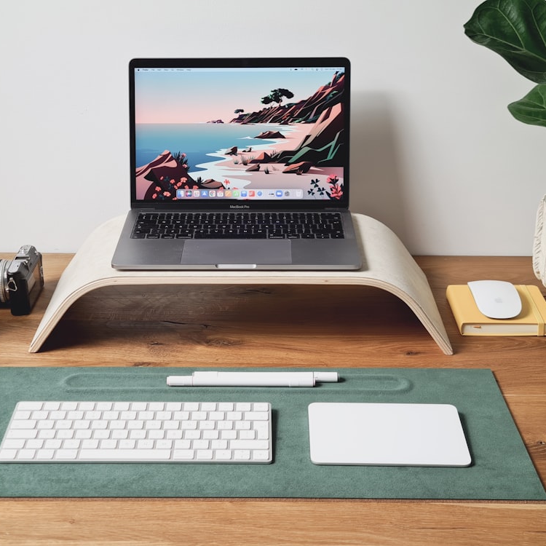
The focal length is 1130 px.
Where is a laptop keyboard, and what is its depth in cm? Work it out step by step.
Pixel: (239, 226)
Edges: (134, 226), (342, 225)
Apparent size = √((342 − 134)² + (226 − 225)²) = 208 px
Actual size ≈ 27.1 cm
Distance = focal length × actual size / apparent size = 1130 × 27.1 / 208 = 147.2 cm
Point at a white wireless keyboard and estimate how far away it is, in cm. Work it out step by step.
Pixel: (140, 432)
Edges: (4, 434), (271, 432)
Apparent size = √((271 − 4)² + (434 − 432)²) = 267 px
Actual size ≈ 28.9 cm
Distance = focal length × actual size / apparent size = 1130 × 28.9 / 267 = 122.3 cm
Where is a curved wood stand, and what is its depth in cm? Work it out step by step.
Pixel: (373, 272)
Edges: (62, 275), (426, 278)
Apparent size = √((426 − 62)² + (278 − 275)²) = 364 px
Actual size ≈ 44.7 cm
Distance = focal length × actual size / apparent size = 1130 × 44.7 / 364 = 138.8 cm
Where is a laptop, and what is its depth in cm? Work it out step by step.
Pixel: (238, 164)
Edges: (131, 177), (347, 153)
Apparent size = √((347 − 131)² + (177 − 153)²) = 217 px
Actual size ≈ 28.8 cm
Distance = focal length × actual size / apparent size = 1130 × 28.8 / 217 = 150.0 cm
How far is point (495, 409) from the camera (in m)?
1.265
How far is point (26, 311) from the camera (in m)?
1.475
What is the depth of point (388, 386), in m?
1.306
